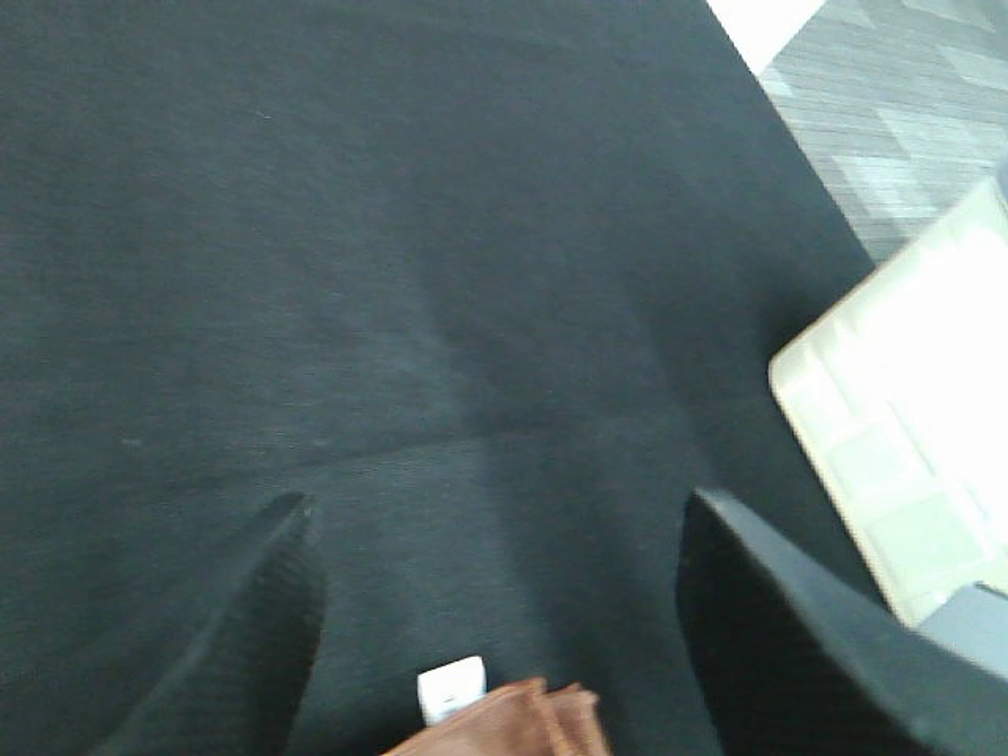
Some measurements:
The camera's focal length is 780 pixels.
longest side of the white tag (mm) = 30
